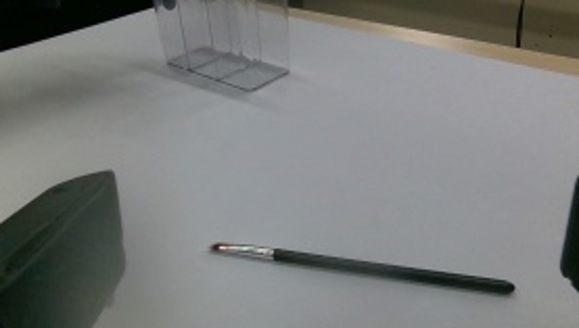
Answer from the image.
How far away does the spot at (49, 295) sit from the point where this was shot, in mm? Roughly is fine.
Answer:
66 mm
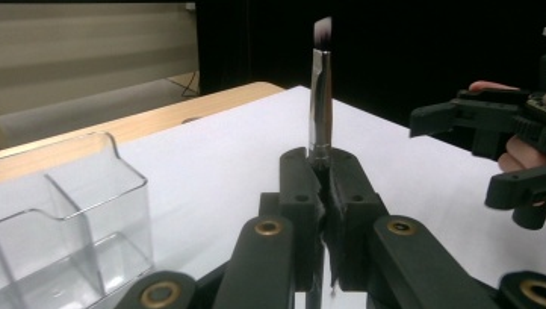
How far away does the spot at (406, 67) sit from the point where this was shot, in mm? Roughly is fine.
Answer:
996 mm
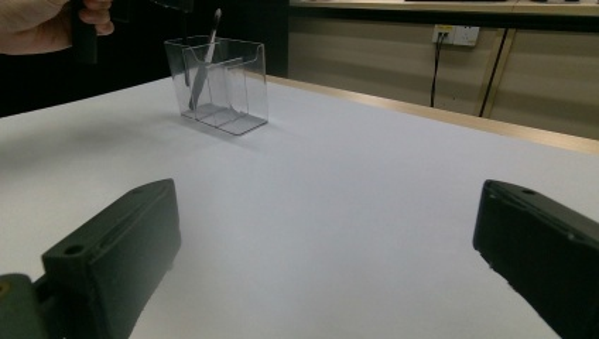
How far away does the spot at (287, 226) sit from the point where this was shot, in mm? Roughly is fine.
Answer:
243 mm
